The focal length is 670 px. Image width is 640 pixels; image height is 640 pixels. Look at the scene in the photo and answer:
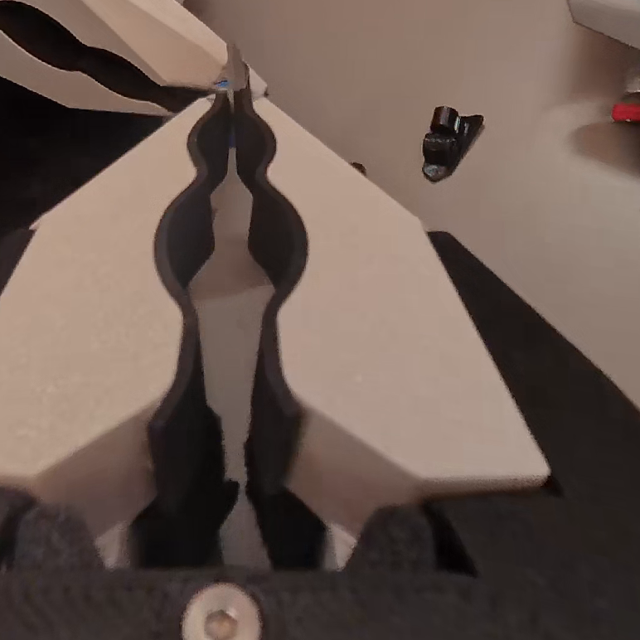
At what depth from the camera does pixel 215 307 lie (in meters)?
0.218

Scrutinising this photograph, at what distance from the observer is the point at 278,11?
24.1cm

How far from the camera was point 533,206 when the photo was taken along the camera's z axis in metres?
0.191

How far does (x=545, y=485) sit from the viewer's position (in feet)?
0.239
